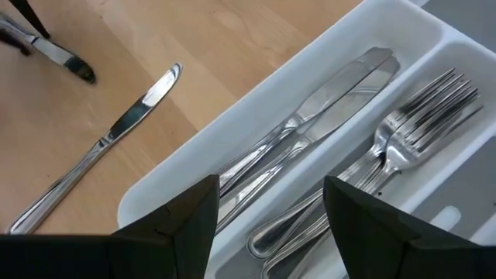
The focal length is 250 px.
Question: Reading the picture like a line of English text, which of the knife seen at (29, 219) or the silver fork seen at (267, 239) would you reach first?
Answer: the knife

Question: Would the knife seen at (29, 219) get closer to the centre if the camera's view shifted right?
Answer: no

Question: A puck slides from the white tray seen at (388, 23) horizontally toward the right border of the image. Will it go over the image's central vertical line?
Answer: no

